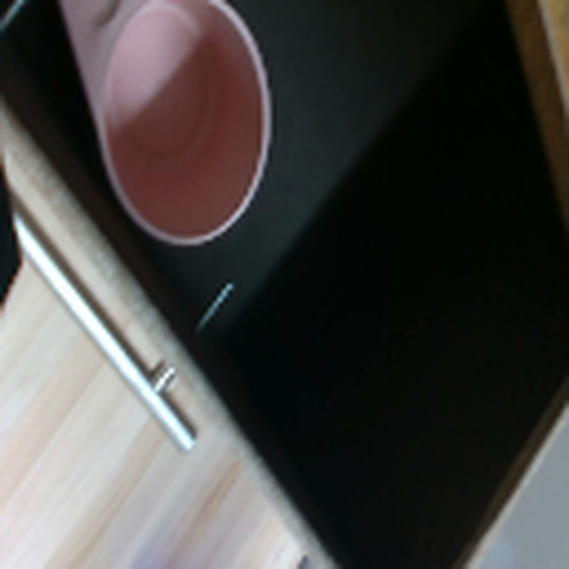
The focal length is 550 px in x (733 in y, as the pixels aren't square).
Operator: Range to the pale pink mug at (184,117)?
Robot: Roughly 11.1 inches.
Operator: depth of the surface at (157,73)
Robot: Roughly 10.8 inches.
Operator: Looking at this photo, what's the depth of the surface at (486,308)?
Robot: Roughly 12.6 inches.
Operator: How far from the camera would you say the surface at (295,268) is?
Robot: Roughly 13.9 inches.
